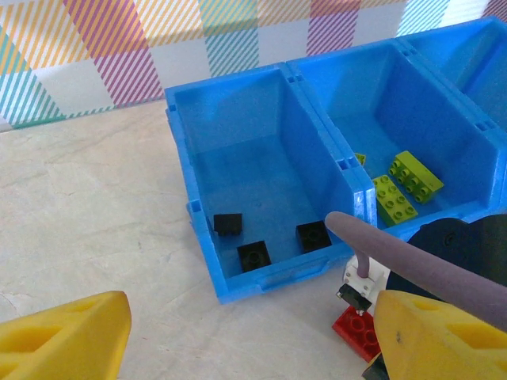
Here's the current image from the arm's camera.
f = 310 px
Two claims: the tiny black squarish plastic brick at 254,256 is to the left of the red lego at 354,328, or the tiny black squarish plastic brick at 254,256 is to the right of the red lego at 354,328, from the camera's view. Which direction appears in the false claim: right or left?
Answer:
right
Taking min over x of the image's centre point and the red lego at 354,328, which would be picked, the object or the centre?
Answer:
the centre
